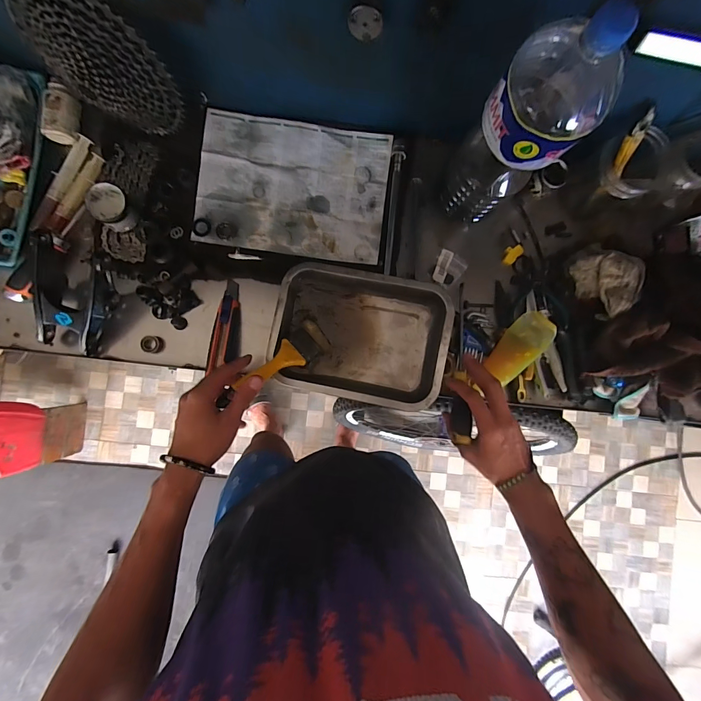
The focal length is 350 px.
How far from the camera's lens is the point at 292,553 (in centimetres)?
33.6

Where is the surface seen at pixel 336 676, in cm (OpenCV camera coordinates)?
(-0.9, 20.3, 21.4)

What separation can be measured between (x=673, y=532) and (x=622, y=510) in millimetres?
247

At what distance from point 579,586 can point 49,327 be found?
76.0 cm

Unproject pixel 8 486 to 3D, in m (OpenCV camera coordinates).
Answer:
(-1.244, 0.493, 1.256)

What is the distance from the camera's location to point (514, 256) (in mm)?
567

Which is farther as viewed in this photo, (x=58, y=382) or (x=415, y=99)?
(x=58, y=382)

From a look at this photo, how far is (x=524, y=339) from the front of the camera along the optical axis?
1.772 ft

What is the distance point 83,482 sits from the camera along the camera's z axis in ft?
4.570

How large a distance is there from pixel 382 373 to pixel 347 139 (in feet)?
1.242

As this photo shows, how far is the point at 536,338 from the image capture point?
0.550 metres

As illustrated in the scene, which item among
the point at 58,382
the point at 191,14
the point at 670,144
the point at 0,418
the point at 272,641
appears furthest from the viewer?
the point at 58,382

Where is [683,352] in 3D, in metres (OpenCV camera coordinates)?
(0.475, 0.003, 0.492)

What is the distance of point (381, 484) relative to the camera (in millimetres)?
503

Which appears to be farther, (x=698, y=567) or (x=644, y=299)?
(x=698, y=567)

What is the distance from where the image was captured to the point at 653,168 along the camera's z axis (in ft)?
1.635

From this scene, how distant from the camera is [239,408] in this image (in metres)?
0.433

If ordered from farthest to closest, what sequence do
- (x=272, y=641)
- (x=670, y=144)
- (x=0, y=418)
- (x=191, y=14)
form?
(x=0, y=418), (x=670, y=144), (x=191, y=14), (x=272, y=641)

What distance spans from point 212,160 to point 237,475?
56.2 centimetres

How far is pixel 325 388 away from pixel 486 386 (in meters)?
0.229

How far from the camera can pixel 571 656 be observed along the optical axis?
0.365 m

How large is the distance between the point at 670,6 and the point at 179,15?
0.491m

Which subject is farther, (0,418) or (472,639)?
(0,418)
